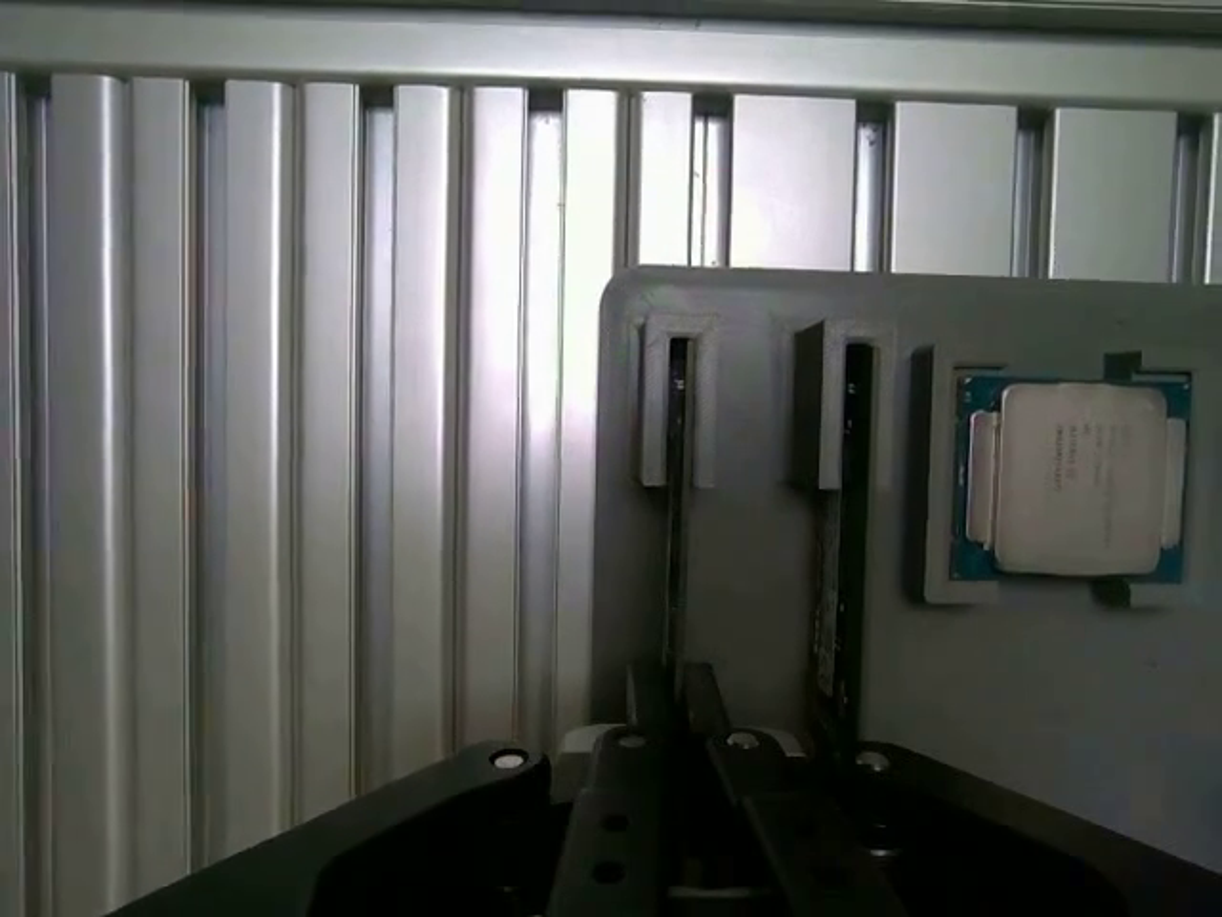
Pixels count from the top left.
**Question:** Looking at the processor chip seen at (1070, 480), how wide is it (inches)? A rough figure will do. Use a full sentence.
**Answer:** The physical width of the processor chip seen at (1070, 480) comes out to 2 inches.

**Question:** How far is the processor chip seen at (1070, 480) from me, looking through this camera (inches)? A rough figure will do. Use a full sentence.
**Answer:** In camera coordinates, the processor chip seen at (1070, 480) has a depth of 6 inches.

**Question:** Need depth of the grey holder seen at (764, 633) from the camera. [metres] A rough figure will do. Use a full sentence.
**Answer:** The camera is separated from the grey holder seen at (764, 633) by 0.18 metres.

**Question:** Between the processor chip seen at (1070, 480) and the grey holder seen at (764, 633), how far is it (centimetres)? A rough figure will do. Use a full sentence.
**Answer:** The actual distance between the grey holder seen at (764, 633) and the processor chip seen at (1070, 480) is close to 8 centimetres.

